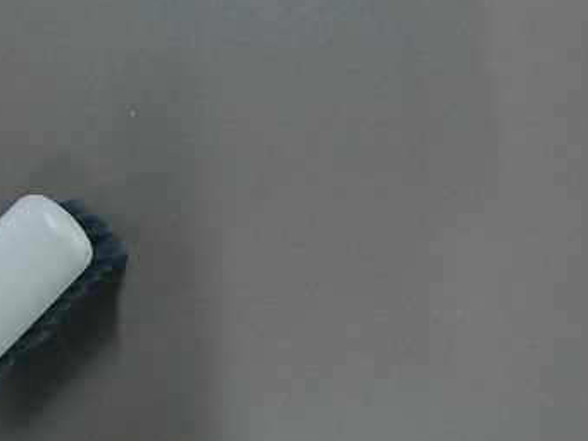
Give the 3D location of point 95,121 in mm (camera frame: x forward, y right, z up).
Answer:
(372, -91, 45)

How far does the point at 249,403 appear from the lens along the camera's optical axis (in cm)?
36.2

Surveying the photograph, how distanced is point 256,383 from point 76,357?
8.3 centimetres

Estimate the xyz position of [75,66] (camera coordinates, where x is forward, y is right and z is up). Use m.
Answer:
(0.374, -0.101, 0.071)

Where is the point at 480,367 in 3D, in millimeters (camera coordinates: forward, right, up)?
(361, 85, -68)

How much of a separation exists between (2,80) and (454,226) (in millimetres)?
219

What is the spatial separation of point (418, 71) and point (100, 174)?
0.154 m

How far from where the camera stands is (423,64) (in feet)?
1.217

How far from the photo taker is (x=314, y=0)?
0.374m

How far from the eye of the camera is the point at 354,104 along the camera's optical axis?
1.215 feet

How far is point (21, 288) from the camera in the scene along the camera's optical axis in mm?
315

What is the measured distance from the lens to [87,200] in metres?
0.370

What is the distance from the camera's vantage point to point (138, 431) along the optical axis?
362 mm

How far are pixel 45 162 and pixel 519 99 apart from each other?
22.0 cm

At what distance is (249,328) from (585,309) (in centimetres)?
15.5

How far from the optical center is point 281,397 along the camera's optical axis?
0.362 m

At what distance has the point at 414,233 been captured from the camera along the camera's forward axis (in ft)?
1.200

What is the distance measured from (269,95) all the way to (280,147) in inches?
0.96
